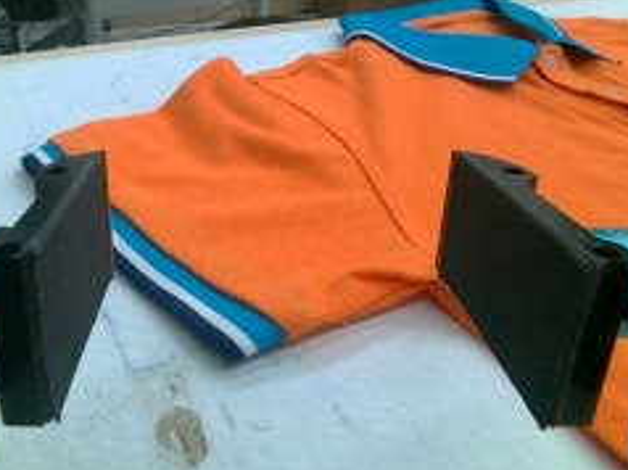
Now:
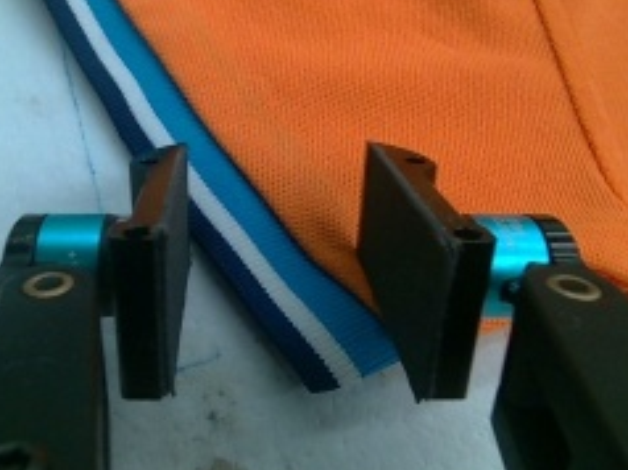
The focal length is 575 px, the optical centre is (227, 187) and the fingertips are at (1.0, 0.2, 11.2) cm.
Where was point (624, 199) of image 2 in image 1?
[419, 248]
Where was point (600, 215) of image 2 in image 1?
[399, 254]
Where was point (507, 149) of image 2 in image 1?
[345, 236]
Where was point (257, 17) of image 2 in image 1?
[186, 194]
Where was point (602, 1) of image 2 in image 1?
[403, 159]
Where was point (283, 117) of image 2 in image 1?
[203, 236]
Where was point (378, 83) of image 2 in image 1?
[263, 215]
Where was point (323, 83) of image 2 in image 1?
[228, 219]
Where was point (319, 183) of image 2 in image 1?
[226, 262]
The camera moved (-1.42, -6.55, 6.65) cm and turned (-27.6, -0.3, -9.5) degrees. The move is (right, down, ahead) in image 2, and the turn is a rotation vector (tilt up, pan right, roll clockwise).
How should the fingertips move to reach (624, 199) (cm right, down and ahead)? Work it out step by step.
Same point in image 1: (419, 248)
Lens distortion: small
Without the rotation = (419, 248) rotated by (27.6, 0.3, 9.5) degrees = (444, -4)
Parallax in y = -4 − 199 = -203 px
Pixels from centre = -4 − 187 = -191 px
Depth = (focal length × move down − pixels from centre × move ahead) / parallax = (575 × (-6.55) − (-191) × 6.65) / (-203) = (-3766.25 − (-1270.15)) / (-203) = -2496.1 / (-203) = 12.3 cm
Right of the camera = (x − centre x) × depth / focal length = (624 − 227) × 12.3 / 575 = 8.5 cm
Down from the camera = (y − centre y) × depth / focal length = (199 − 187) × 12.3 / 575 = 0.3 cm
Offset = (right, down, depth) − fingertips = (8.5, 0.3, 12.3) − (1.0, 0.2, 11.2) = (7.5, 0.1, 1.1) cm
Would closing now pinch that exact spot? no
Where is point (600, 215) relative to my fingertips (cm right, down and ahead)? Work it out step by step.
Same point in image 1: (399, 254)
Lens distortion: small
Without the rotation = (399, 254) rotated by (27.6, 0.3, 9.5) degrees = (421, -1)
Parallax in y = -1 − 215 = -216 px
Pixels from centre = -1 − 187 = -188 px
Depth = (focal length × move down − pixels from centre × move ahead) / parallax = (575 × (-6.55) − (-188) × 6.65) / (-216) = (-3766.25 − (-1250.2)) / (-216) = -2516.05 / (-216) = 11.6 cm
Right of the camera = (x − centre x) × depth / focal length = (600 − 227) × 11.6 / 575 = 7.5 cm
Down from the camera = (y − centre y) × depth / focal length = (215 − 187) × 11.6 / 575 = 0.6 cm
Offset = (right, down, depth) − fingertips = (7.5, 0.6, 11.6) − (1.0, 0.2, 11.2) = (6.5, 0.4, 0.4) cm
Would closing now pinch that exact spot? no
